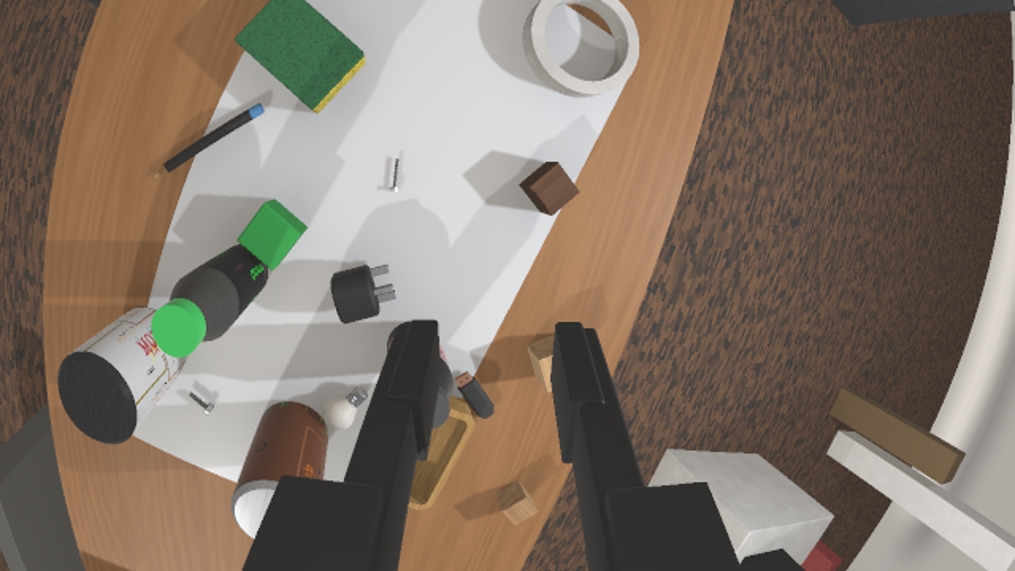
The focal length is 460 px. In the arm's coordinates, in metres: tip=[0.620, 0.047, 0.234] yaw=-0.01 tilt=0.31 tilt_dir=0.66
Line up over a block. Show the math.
Block: at (549, 187)
Going straight down, the gripper lands at: (424, 234)
Offset right in the picture ≈ 0.094 m
Offset up in the picture ≈ 0.041 m
Picture right, in the arm's axes = (cos(yaw), sin(yaw)) = (cos(-0.01), sin(-0.01)) = (1.000, -0.010)
Picture up, in the arm's axes = (-sin(yaw), cos(yaw)) = (0.010, 1.000)
Move = offset right * picture right + offset up * picture up = 0.094 * (1.000, -0.010) + 0.041 * (0.010, 1.000) = (0.094, 0.040) m
Target = tip + move = (0.620, 0.047) + (0.094, 0.040) = (0.714, 0.087) m
Distance to move = sqrt(0.094^2 + 0.040^2) = 0.102 m
Already lined up (within 0.02 m)? 0.102 >= 0.02, so no
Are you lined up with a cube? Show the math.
Cube: at (271, 233)
Going straight down, the gripper lands at: (424, 234)
Offset right in the picture ≈ -0.116 m
Offset up in the picture ≈ 0.011 m
Picture right, in the arm's axes = (cos(yaw), sin(yaw)) = (cos(-0.01), sin(-0.01)) = (1.000, -0.010)
Picture up, in the arm's axes = (-sin(yaw), cos(yaw)) = (0.010, 1.000)
Move = offset right * picture right + offset up * picture up = -0.116 * (1.000, -0.010) + 0.011 * (0.010, 1.000) = (-0.116, 0.012) m
Target = tip + move = (0.620, 0.047) + (-0.116, 0.012) = (0.504, 0.059) m
Distance to move = sqrt((-0.116)^2 + 0.012^2) = 0.117 m
Lined up (within 0.02 m)? 0.117 >= 0.02, so no
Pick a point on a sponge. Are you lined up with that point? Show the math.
Sponge: at (302, 51)
Going straight down, the gripper lands at: (424, 234)
Offset right in the picture ≈ -0.094 m
Offset up in the picture ≈ 0.142 m
Picture right, in the arm's axes = (cos(yaw), sin(yaw)) = (cos(-0.01), sin(-0.01)) = (1.000, -0.010)
Picture up, in the arm's axes = (-sin(yaw), cos(yaw)) = (0.010, 1.000)
Move = offset right * picture right + offset up * picture up = -0.094 * (1.000, -0.010) + 0.142 * (0.010, 1.000) = (-0.093, 0.143) m
Target = tip + move = (0.620, 0.047) + (-0.093, 0.143) = (0.527, 0.190) m
Distance to move = sqrt((-0.093)^2 + 0.143^2) = 0.171 m
Lined up (within 0.02 m)? 0.171 >= 0.02, so no
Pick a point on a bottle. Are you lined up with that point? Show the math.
Bottle: at (208, 300)
Going straight down, the gripper lands at: (424, 234)
Offset right in the picture ≈ -0.140 m
Offset up in the picture ≈ -0.014 m
Picture right, in the arm's axes = (cos(yaw), sin(yaw)) = (cos(-0.01), sin(-0.01)) = (1.000, -0.010)
Picture up, in the arm's axes = (-sin(yaw), cos(yaw)) = (0.010, 1.000)
Move = offset right * picture right + offset up * picture up = -0.140 * (1.000, -0.010) + (-0.014) * (0.010, 1.000) = (-0.140, -0.013) m
Target = tip + move = (0.620, 0.047) + (-0.140, -0.013) = (0.480, 0.034) m
Distance to move = sqrt((-0.140)^2 + (-0.013)^2) = 0.141 m
Lined up (within 0.02 m)? 0.141 >= 0.02, so no
